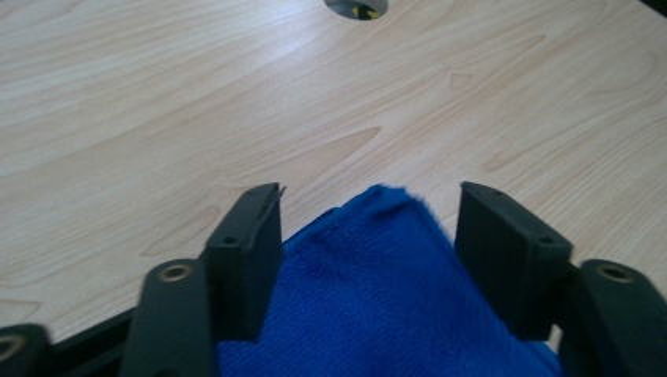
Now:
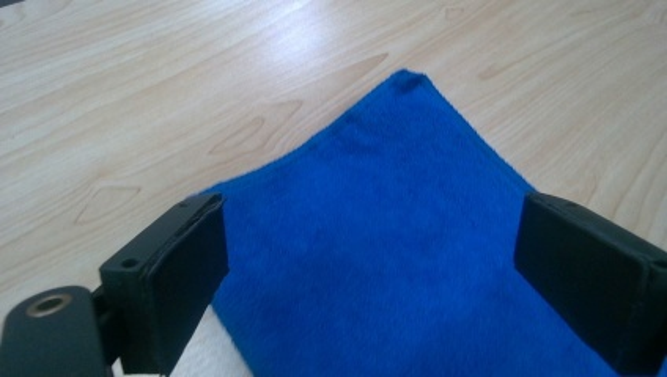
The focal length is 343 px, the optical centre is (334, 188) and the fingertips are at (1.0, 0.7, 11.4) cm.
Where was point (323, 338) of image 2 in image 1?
out of view
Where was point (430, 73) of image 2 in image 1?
[425, 162]
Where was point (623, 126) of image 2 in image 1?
[640, 246]
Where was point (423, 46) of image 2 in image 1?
[423, 121]
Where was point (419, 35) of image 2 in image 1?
[418, 105]
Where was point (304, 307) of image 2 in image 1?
out of view
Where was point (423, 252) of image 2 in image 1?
out of view
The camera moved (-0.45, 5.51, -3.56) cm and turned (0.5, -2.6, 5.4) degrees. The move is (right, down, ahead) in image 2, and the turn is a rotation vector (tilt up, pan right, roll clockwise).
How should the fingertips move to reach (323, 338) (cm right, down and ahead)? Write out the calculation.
Same point in image 1: out of view, so can't triangulate
Estimated depth: about 13.9 cm
Right of the camera = (x - centre x) * depth / focal length = (323 - 334) * 13.9 / 343 = -0.4 cm
Down from the camera = (y - centre y) * depth / focal length = (338 - 188) * 13.9 / 343 = 6.1 cm
Offset = (right, down, depth) - fingertips = (-0.4, 6.1, 13.9) - (1.0, 0.7, 11.4) = (-1.4, 5.4, 2.5) cm
Would the fingertips close on that exact spot? no
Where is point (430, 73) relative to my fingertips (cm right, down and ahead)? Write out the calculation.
Same point in image 1: (425, 162)
Lens distortion: small
Without the rotation = (425, 162) rotated by (-0.5, 2.6, -5.4) degrees = (439, 155)
Parallax in y = 155 - 73 = 82 px
Pixels from centre = 155 - 188 = -33 px
Depth = (focal length * move down - pixels from centre * move ahead) / parallax = (343 * 5.51 - (-33) * (-3.56)) / 82 = (1889.93 - 117.48) / 82 = 1772.45 / 82 = 21.6 cm
Right of the camera = (x - centre x) * depth / focal length = (430 - 334) * 21.6 / 343 = 6.0 cm
Down from the camera = (y - centre y) * depth / focal length = (73 - 188) * 21.6 / 343 = -7.2 cm
Offset = (right, down, depth) - fingertips = (6.0, -7.2, 21.6) - (1.0, 0.7, 11.4) = (5.0, -7.9, 10.2) cm
Would the fingertips close on that exact spot? no
